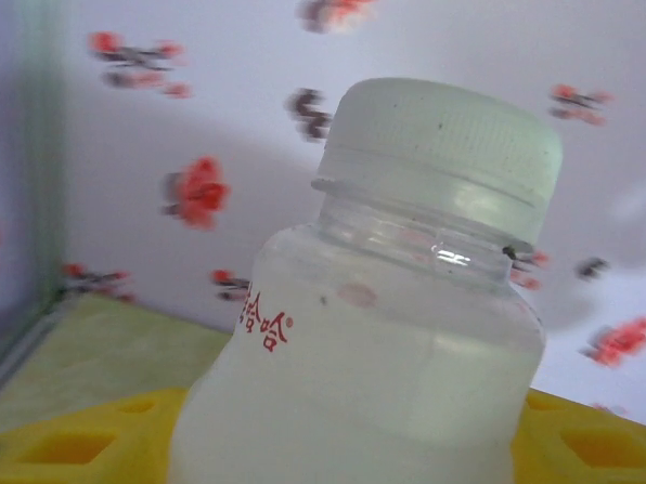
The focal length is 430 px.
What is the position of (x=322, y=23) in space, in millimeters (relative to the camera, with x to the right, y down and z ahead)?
(-1, -244, 475)

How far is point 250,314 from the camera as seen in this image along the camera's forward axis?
7.5cm

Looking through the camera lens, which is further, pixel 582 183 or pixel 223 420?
pixel 582 183

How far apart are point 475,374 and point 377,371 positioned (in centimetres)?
1.5

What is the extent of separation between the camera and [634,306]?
657mm

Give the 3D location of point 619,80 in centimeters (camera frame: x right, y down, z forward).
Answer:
(34.4, -18.7, 48.7)

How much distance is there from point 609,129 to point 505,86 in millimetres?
146

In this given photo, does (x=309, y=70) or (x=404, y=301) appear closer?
(x=404, y=301)

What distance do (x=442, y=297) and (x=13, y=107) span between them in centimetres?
60.4

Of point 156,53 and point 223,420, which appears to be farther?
point 156,53

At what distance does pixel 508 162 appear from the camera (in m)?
0.068

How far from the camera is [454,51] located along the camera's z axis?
19.00 inches

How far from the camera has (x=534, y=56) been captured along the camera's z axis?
0.480m

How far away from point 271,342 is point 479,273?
37 millimetres

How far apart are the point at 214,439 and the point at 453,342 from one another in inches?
1.55

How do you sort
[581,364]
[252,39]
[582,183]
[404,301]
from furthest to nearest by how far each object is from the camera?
[581,364] > [582,183] > [252,39] > [404,301]

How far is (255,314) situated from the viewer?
0.243ft

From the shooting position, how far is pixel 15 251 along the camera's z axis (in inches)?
23.58

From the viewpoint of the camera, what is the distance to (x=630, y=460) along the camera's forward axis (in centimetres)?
6.3

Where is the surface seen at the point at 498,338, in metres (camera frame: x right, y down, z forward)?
(0.027, 0.015, 0.066)

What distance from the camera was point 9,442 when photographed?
0.206 ft

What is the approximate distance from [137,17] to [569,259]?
25.73 inches

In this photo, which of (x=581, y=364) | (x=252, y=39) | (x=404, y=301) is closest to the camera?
(x=404, y=301)
